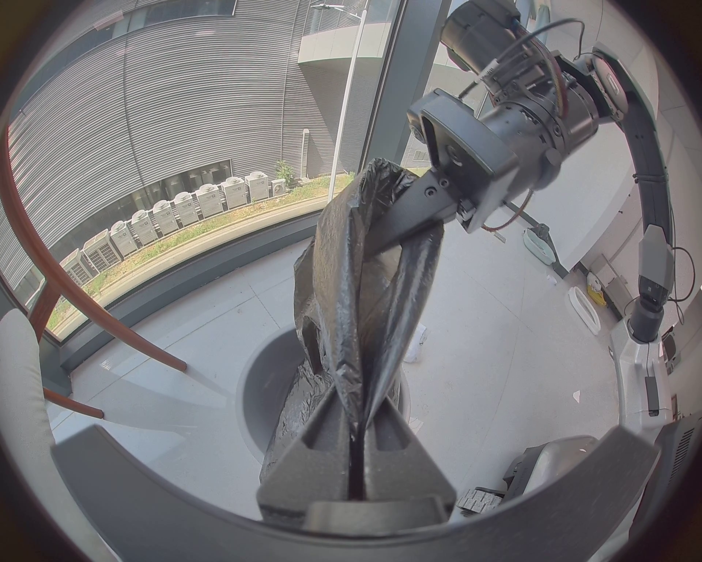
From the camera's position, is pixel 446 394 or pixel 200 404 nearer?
pixel 200 404

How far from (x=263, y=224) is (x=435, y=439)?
0.881 meters

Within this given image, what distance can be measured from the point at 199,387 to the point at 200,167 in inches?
22.61

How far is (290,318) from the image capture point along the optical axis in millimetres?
532

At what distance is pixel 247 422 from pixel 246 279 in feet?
1.621

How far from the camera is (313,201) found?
77.9cm

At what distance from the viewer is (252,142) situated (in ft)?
1.457

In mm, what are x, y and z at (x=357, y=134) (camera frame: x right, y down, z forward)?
(25, -618, 678)

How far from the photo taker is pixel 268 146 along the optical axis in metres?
0.490

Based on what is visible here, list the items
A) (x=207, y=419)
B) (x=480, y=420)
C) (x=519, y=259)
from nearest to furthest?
1. (x=207, y=419)
2. (x=480, y=420)
3. (x=519, y=259)

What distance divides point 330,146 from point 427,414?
94.6 cm

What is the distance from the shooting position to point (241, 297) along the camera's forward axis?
538 millimetres

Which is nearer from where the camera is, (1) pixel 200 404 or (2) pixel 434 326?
(1) pixel 200 404

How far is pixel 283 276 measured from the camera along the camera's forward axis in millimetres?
623

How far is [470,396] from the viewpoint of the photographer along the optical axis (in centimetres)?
46.6

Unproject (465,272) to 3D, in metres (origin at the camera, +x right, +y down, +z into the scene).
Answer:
(0.566, -0.043, 0.856)

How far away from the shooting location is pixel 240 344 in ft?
1.472

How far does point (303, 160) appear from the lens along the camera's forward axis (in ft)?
2.009

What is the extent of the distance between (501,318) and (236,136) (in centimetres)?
118.4

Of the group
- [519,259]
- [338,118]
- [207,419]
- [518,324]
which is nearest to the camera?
[207,419]

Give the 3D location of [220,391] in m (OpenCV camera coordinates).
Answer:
(-0.314, 0.264, 0.361)

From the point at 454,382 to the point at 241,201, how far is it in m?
0.884

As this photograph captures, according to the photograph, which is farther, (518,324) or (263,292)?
(518,324)
